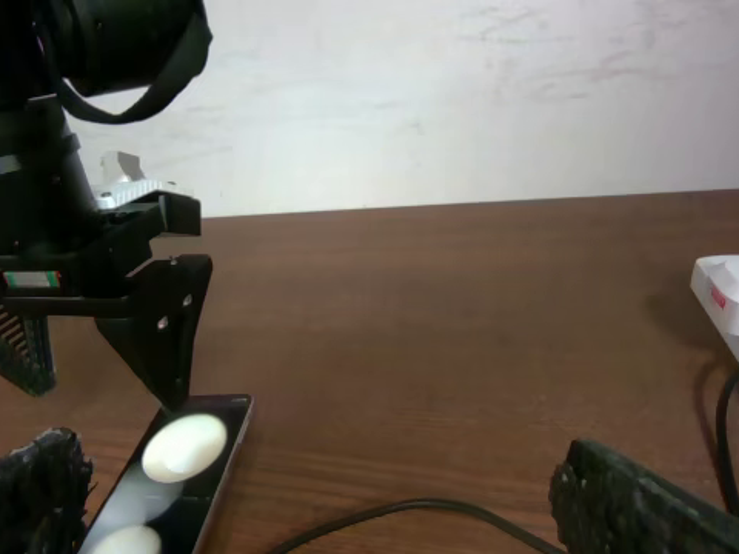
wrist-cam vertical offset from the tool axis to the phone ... 17 cm down
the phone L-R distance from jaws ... 9 cm to the left
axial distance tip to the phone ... 13 cm
